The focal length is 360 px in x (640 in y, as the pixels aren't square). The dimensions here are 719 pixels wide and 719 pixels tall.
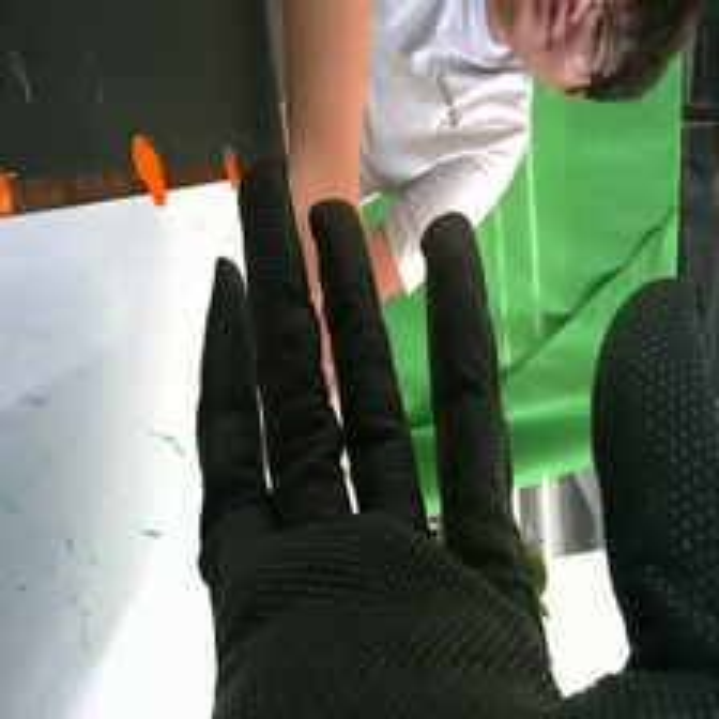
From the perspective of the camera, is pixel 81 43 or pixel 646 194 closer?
pixel 81 43

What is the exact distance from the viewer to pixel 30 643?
11.5 centimetres

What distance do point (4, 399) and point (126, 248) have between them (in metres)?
0.06

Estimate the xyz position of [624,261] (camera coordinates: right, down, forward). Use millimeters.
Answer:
(910, -187, 1253)

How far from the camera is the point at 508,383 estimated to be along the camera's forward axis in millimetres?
1378

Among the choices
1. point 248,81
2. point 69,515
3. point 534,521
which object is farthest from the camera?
point 534,521

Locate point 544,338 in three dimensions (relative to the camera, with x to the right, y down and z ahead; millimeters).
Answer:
(668, -38, 1335)

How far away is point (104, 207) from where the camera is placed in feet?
0.51

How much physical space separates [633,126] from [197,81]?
1.43 meters

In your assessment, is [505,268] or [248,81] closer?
[248,81]

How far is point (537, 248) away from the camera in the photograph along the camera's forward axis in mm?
1299

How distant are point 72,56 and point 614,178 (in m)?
1.48

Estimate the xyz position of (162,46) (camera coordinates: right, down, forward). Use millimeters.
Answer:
(-112, -97, 200)

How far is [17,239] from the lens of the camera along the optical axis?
0.12 m

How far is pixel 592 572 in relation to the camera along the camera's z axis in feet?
9.45

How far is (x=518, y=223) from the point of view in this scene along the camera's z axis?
1.30m

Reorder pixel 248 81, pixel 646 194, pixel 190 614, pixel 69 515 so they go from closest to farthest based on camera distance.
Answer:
pixel 69 515 → pixel 190 614 → pixel 248 81 → pixel 646 194

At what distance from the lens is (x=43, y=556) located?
120 mm

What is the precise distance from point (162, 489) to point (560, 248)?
4.569 ft

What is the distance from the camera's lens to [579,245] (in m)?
1.27

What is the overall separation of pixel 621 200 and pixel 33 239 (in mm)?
1518

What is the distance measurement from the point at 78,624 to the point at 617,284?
1.53 meters

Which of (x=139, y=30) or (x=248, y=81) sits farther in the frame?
(x=248, y=81)
